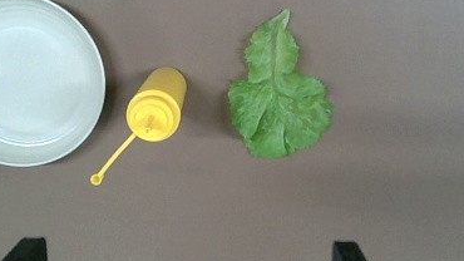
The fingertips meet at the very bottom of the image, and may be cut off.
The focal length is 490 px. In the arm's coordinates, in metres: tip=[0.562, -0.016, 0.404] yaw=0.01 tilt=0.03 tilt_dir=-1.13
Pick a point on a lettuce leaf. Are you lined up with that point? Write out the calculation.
Lettuce leaf: pixel (277, 93)
Spot straight below the gripper: (209, 78)
Offset right in the picture: about 0.077 m
Offset up in the picture: about -0.016 m
Picture right, in the arm's axes = (cos(yaw), sin(yaw)) = (cos(0.01), sin(0.01)) = (1.000, 0.010)
Picture up, in the arm's axes = (-sin(yaw), cos(yaw)) = (-0.010, 1.000)
Move = offset right * picture right + offset up * picture up = 0.077 * (1.000, 0.010) + (-0.016) * (-0.010, 1.000) = (0.077, -0.015) m
New position = tip + move = (0.562, -0.016) + (0.077, -0.015) = (0.639, -0.031) m
Length of the move = sqrt(0.077^2 + (-0.015)^2) = 0.078 m
Lined up (within 0.02 m)? 0.078 >= 0.02, so no
